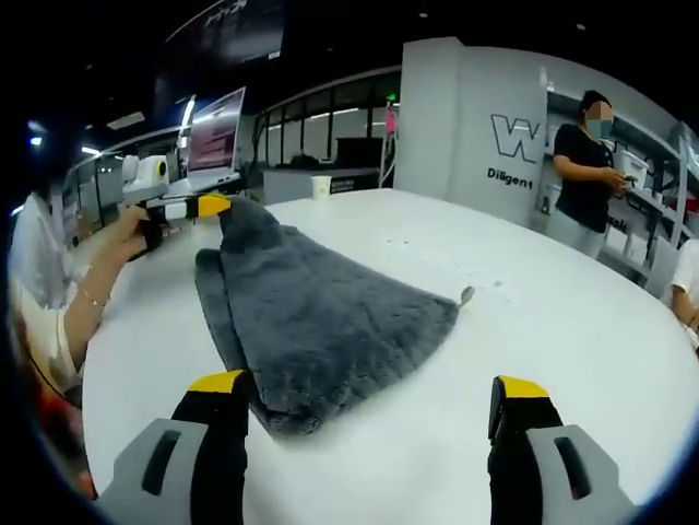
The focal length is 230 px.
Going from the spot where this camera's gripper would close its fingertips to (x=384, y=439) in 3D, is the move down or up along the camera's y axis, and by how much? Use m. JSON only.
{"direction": "down", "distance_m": 0.066}

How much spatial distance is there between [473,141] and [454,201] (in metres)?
0.76

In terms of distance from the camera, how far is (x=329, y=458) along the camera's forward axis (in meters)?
0.12

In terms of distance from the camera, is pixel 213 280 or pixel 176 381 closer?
pixel 176 381

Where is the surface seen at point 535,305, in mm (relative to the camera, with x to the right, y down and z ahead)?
(277, 53, 289)

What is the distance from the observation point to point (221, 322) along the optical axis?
216 millimetres

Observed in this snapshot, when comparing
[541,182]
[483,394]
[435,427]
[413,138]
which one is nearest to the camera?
[435,427]

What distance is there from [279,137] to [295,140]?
808 millimetres

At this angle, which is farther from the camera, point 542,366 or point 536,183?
point 536,183

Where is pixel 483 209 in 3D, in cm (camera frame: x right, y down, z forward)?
(136.1, -70.0, 226.0)

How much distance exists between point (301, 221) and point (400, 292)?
0.37 m

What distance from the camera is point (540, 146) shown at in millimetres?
1547

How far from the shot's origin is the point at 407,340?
221 mm

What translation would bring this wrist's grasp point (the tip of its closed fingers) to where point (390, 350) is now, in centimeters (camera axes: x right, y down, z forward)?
(1.6, 1.7, 7.6)

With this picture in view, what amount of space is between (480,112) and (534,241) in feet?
7.11

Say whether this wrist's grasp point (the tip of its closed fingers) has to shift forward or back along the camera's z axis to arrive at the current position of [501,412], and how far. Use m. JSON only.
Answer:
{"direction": "back", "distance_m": 0.059}

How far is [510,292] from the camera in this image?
1.052 feet

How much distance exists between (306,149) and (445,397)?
528.9cm

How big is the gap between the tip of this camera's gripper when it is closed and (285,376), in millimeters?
65

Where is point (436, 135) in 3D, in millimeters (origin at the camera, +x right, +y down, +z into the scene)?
(827, -1507, 2129)

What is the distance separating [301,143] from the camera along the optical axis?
4518mm

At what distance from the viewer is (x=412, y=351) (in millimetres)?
212

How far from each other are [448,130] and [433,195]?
77.8 centimetres

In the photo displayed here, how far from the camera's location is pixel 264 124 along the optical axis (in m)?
5.19

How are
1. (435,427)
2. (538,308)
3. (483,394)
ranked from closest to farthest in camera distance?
(435,427) → (483,394) → (538,308)

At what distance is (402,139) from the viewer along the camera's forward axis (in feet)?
7.87

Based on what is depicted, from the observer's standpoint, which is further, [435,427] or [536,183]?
[536,183]
